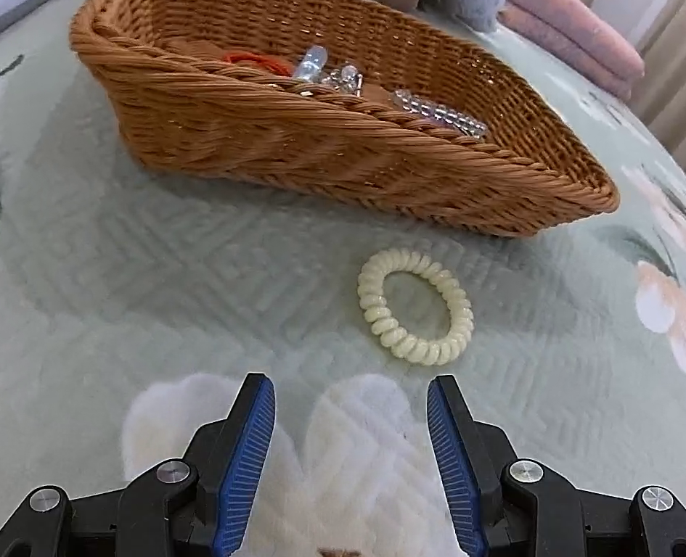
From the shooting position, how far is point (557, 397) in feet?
0.637

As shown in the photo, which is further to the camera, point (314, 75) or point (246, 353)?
point (314, 75)

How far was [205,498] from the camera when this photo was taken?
7.3cm

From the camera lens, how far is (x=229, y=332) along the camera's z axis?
14.8 centimetres

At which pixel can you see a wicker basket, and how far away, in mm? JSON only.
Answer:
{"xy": [190, 122], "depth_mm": 144}

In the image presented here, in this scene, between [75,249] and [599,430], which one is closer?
[75,249]

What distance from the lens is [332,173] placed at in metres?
0.187

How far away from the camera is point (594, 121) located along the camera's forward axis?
2.362ft

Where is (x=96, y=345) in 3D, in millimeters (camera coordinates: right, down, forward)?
(-77, 21, 124)

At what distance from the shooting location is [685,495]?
0.187 meters

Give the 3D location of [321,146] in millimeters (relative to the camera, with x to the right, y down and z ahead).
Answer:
(-8, -50, 165)

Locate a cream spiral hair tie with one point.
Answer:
(415, 307)

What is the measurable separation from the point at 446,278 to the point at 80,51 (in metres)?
0.171

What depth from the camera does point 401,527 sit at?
12.8 centimetres

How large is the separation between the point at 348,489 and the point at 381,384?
0.043 m

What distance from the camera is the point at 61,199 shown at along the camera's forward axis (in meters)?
0.149

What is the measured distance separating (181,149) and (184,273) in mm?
49

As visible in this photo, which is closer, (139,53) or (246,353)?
(139,53)

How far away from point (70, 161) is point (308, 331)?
12.6 cm
